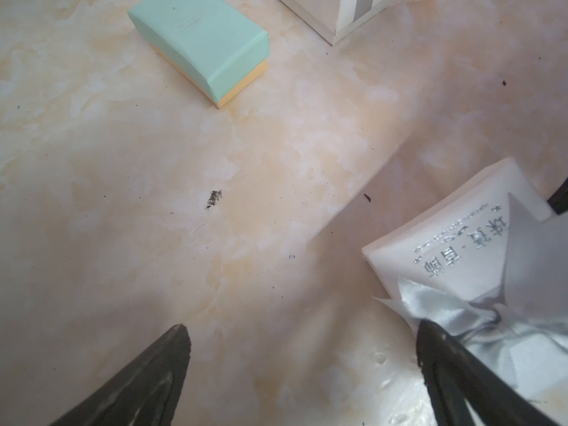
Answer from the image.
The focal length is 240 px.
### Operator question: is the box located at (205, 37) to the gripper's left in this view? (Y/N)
Y

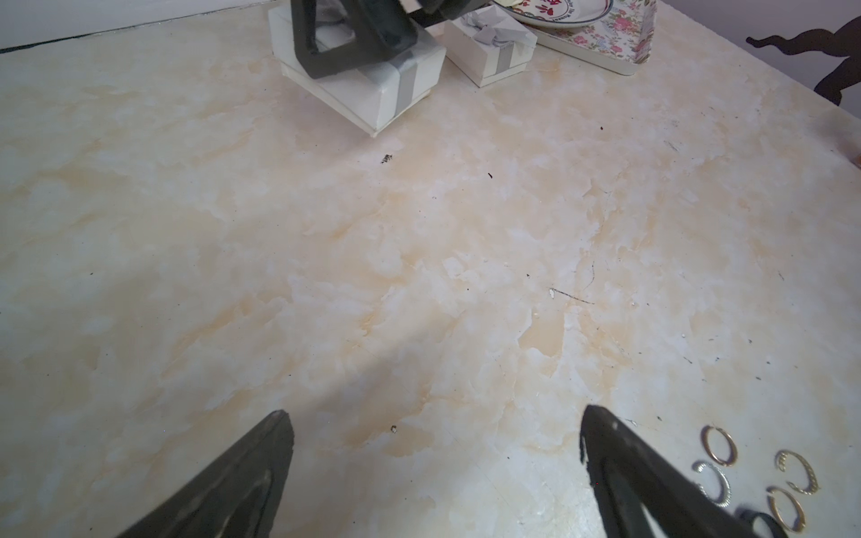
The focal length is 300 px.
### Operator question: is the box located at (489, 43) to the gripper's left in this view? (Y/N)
N

